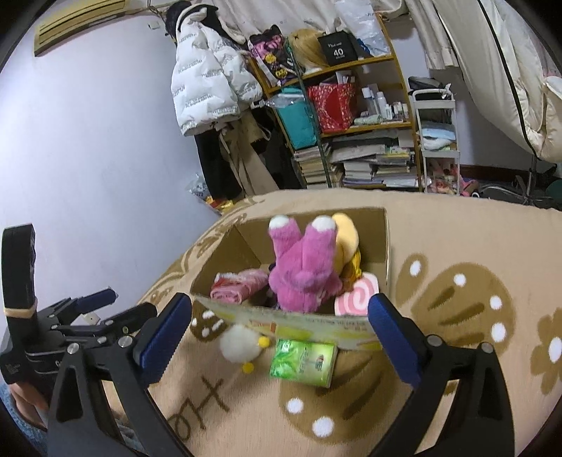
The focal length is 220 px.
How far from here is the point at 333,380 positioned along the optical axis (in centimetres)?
21.5

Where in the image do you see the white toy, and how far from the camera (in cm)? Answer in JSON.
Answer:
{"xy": [241, 343], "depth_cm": 26.3}

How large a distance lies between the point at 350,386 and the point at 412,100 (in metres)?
0.997

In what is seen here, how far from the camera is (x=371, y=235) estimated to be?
10.96 inches

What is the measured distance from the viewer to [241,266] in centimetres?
37.3

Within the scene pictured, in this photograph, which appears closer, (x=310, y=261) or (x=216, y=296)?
(x=310, y=261)

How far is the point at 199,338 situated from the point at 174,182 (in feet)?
3.791

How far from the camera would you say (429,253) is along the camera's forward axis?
0.286 m

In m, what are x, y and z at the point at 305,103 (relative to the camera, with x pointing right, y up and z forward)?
(0.123, 0.627, 0.910)

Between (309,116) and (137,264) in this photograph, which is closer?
(309,116)

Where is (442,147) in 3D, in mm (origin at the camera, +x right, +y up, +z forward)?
(725, 383, 714)

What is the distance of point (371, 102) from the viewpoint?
2.835 ft

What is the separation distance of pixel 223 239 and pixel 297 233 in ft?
0.593

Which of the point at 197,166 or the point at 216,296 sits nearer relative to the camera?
the point at 216,296

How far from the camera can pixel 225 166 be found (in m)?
1.183

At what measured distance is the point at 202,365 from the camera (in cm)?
29.5

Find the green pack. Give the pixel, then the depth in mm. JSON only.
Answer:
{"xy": [304, 359], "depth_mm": 225}

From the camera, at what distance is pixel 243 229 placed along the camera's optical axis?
36.1 cm

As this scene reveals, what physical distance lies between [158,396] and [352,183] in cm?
121.1
